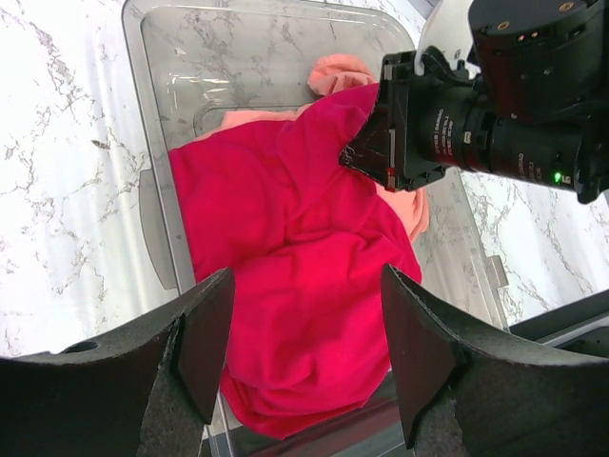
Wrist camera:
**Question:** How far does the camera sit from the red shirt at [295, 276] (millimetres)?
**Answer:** ~340 millimetres

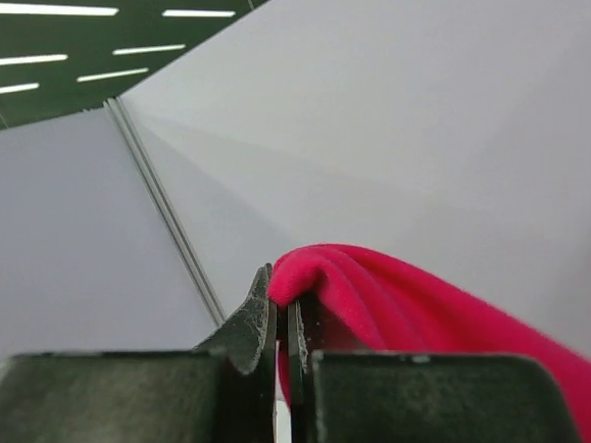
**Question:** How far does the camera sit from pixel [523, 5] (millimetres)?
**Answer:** ~535 millimetres

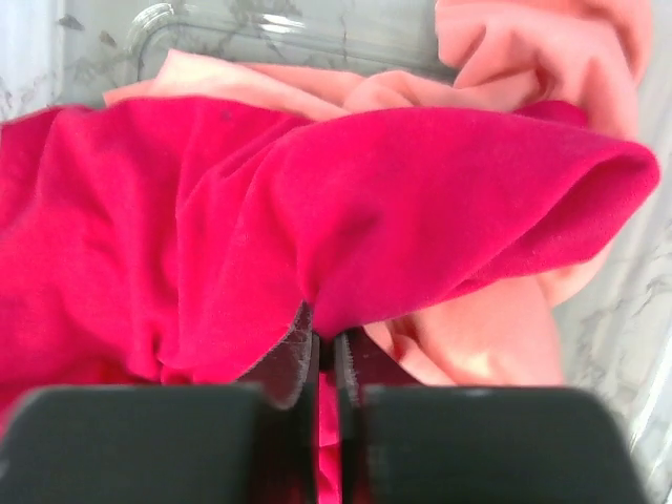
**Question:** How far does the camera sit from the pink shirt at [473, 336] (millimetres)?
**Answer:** ~155 millimetres

